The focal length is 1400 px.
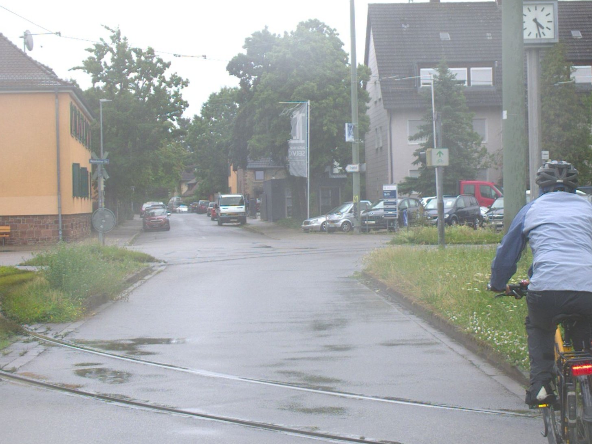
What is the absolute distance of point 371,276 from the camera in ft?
96.7

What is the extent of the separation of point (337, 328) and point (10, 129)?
1780 inches

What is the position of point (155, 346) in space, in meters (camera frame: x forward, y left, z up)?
(15.01, 1.51, -1.33)

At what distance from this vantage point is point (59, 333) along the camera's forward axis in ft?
54.6

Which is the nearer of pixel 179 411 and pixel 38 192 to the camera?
pixel 179 411

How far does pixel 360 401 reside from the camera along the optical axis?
10.6 meters

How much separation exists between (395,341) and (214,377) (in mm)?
3375

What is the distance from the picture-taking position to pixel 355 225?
224 feet

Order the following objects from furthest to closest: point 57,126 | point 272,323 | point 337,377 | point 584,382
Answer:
point 57,126 > point 272,323 > point 337,377 > point 584,382

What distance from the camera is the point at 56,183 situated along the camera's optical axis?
2370 inches

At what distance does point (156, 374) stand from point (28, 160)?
4866 cm

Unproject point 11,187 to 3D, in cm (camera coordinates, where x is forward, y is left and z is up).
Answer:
(6002, 1226, 149)

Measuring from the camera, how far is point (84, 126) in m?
60.9

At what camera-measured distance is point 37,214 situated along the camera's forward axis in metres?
60.2

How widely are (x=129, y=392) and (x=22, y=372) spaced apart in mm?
1638

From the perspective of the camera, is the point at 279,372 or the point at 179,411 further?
the point at 279,372

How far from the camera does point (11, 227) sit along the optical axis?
59.9 meters

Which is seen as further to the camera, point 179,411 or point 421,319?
point 421,319

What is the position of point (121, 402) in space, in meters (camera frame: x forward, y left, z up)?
(10.74, 1.34, -1.38)

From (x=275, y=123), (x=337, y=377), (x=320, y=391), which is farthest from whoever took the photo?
(x=275, y=123)

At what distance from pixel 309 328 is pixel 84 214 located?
44886 millimetres

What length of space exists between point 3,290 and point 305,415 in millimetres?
15595

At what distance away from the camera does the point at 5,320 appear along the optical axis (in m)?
17.7
